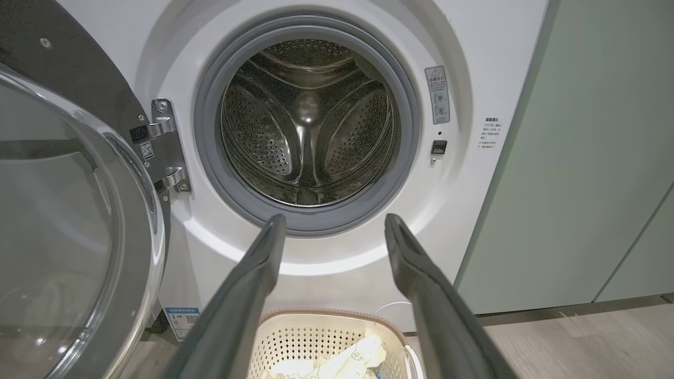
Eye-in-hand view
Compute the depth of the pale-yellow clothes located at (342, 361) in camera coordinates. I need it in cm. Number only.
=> 42.0
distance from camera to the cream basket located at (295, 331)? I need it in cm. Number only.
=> 51.3
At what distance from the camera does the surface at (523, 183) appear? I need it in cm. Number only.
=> 41.4
